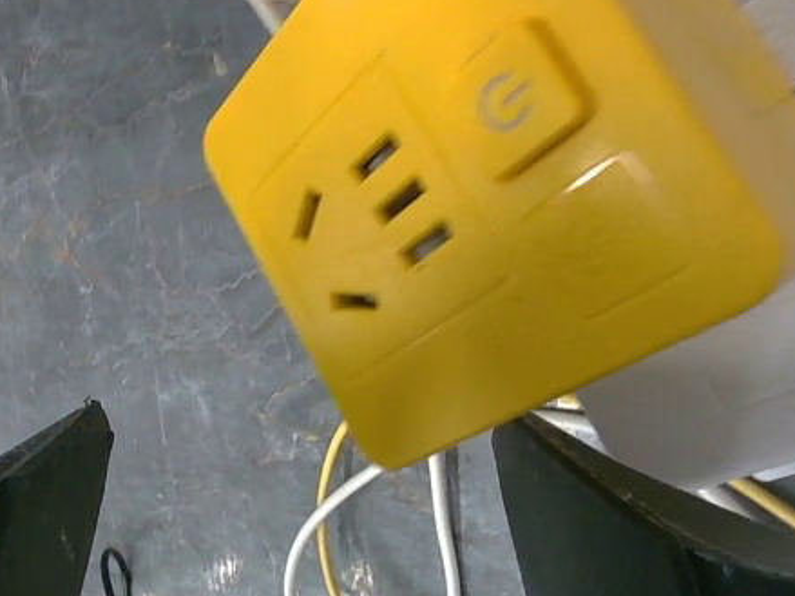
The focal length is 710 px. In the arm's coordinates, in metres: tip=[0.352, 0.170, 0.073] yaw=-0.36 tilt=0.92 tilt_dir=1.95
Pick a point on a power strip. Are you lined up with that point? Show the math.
Power strip: at (783, 384)
Spot straight below the gripper: (448, 361)
Error right in the image ≈ 0.080 m
Error up in the image ≈ 0.018 m, ignoring height (the point only appears below the landing spot because of the viewpoint)
Image right, in the arm's axes = (cos(yaw), sin(yaw)) = (cos(-0.36), sin(-0.36)) = (0.936, -0.352)
Image up, in the arm's axes = (-sin(yaw), cos(yaw)) = (0.352, 0.936)
Move = error right · image right + error up · image up = 0.080 · (0.936, -0.352) + 0.018 · (0.352, 0.936) = (0.081, -0.011) m
Goal = tip + move = (0.352, 0.170) + (0.081, -0.011) = (0.433, 0.159) m
Distance to move = √(0.081² + (-0.011)²) = 0.082 m
Lined up (within 0.02 m)? 0.082 ≥ 0.02, so no
